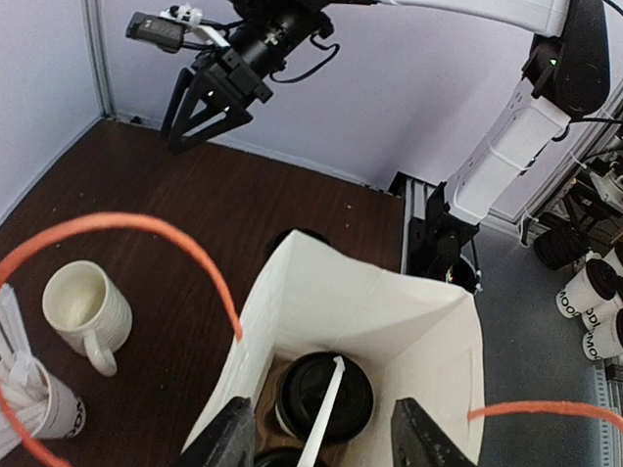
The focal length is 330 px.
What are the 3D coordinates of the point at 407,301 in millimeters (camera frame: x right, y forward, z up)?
(59, 193, -41)

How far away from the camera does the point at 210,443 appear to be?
0.065 m

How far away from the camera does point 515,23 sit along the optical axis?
0.215 meters

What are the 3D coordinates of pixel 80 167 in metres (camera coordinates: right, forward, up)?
(-0.452, 0.531, 0.131)

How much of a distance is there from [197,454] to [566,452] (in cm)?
60.9

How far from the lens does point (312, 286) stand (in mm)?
208

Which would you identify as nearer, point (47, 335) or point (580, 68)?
point (580, 68)

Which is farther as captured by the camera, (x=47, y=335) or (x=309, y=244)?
(x=47, y=335)

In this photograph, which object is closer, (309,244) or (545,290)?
(309,244)

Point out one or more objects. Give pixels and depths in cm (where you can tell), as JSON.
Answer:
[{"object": "black-lidded cup", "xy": [356, 396], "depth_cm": 26.8}, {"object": "white wrapped straw", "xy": [321, 411]}]

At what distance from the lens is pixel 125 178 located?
21.03 inches

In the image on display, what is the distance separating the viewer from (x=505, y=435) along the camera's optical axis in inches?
14.22

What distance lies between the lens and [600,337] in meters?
0.430

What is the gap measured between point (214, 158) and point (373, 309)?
0.494m

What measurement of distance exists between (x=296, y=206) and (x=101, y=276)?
1.097 feet

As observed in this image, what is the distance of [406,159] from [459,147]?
0.113 metres

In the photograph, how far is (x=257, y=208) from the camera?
54.5 cm

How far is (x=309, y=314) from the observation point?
0.789ft
